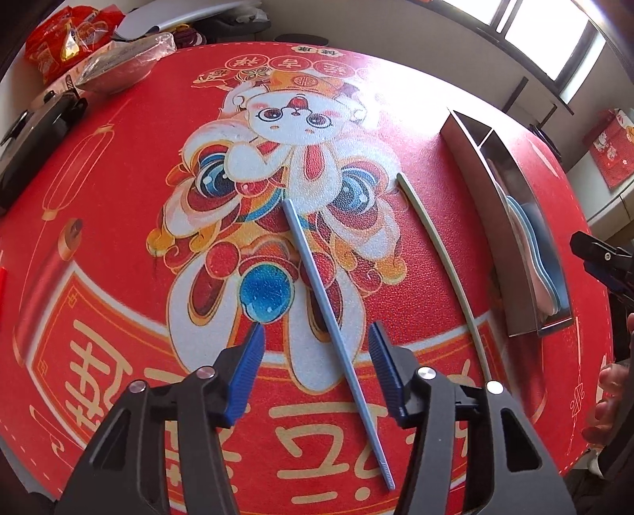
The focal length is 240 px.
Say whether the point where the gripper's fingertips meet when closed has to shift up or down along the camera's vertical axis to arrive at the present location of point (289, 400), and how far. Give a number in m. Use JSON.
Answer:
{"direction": "down", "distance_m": 0.047}

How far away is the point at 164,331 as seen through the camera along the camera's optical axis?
5.25 inches

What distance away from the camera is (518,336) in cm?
16.5

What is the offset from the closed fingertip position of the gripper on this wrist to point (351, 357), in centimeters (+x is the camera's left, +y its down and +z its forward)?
(-2.3, 2.4, 1.4)

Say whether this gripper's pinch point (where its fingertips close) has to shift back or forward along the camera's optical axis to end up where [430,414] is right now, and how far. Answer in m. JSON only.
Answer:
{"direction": "back", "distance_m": 0.078}

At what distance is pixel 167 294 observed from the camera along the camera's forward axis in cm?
14.3

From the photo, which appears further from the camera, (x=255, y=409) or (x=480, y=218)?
(x=480, y=218)

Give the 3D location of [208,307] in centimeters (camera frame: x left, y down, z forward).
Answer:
(6.8, 2.8, 14.4)

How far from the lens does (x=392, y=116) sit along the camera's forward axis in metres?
0.259

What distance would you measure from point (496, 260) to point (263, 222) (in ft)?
0.701

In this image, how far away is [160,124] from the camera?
0.208 metres

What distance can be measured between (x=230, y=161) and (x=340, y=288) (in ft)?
0.476

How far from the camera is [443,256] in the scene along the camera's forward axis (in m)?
0.179

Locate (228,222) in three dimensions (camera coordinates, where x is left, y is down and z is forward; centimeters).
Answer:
(6.4, -3.0, 16.9)

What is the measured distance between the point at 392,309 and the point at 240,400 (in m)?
0.120

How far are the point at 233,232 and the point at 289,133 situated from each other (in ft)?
0.399

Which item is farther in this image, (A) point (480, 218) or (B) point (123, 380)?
(A) point (480, 218)

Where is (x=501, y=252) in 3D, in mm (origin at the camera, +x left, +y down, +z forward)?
(-174, -11, 179)

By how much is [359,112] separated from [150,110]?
0.893ft

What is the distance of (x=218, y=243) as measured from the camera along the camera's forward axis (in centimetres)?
16.2

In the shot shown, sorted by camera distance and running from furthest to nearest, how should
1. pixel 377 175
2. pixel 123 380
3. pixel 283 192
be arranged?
pixel 377 175 > pixel 283 192 > pixel 123 380

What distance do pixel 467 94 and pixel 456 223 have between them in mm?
463

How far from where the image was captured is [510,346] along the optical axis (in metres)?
0.160

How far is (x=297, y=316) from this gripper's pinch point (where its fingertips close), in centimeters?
2.3

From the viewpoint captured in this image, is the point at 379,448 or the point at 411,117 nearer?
the point at 379,448

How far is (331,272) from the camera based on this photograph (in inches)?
6.50

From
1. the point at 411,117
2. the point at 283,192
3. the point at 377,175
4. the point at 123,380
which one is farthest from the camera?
the point at 411,117
